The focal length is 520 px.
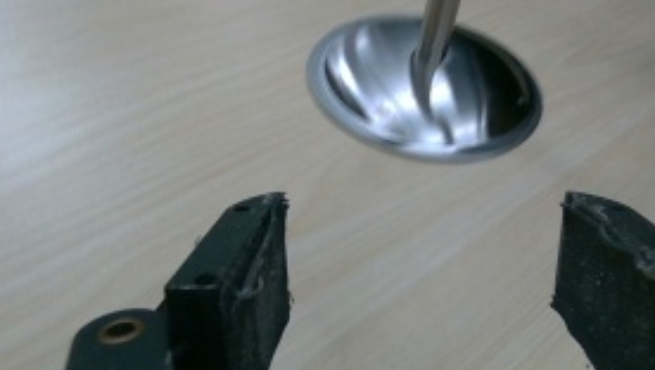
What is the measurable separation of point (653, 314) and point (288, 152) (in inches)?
8.81

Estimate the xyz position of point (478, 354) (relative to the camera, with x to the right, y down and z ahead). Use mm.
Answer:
(62, 70, 204)

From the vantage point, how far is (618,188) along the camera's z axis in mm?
280

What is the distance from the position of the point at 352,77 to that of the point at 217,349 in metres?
0.265

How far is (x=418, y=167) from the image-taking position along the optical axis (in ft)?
0.911

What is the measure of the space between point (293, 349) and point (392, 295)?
4.9 cm

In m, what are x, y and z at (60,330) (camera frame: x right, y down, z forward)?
(-0.098, 0.054, 0.201)

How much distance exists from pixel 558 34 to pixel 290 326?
331 millimetres

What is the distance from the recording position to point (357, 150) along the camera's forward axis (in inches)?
11.18

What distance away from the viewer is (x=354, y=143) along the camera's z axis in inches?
11.32

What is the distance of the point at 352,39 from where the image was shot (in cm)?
35.1

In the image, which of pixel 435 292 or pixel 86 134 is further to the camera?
pixel 86 134

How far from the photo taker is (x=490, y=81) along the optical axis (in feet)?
1.084

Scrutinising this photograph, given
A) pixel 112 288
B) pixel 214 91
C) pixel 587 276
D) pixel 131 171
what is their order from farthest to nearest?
pixel 214 91 > pixel 131 171 > pixel 112 288 > pixel 587 276

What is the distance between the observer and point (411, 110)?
300mm

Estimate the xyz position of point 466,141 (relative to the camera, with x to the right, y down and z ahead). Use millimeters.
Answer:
(80, -25, 288)

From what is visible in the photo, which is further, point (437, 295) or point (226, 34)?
point (226, 34)

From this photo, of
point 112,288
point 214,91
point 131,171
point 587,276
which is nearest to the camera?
point 587,276

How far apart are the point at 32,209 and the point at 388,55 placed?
217mm

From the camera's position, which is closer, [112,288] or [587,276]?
[587,276]

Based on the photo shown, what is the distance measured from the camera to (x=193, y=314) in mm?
69

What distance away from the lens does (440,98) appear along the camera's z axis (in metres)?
0.312

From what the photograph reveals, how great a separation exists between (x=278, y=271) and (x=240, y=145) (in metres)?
0.194
